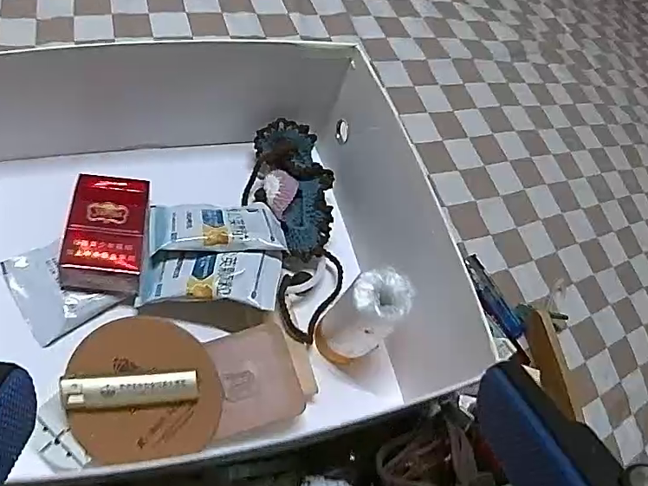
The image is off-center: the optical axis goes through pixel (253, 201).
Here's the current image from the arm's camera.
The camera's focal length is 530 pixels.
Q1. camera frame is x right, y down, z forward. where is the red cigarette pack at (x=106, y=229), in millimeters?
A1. (-99, 9, 358)

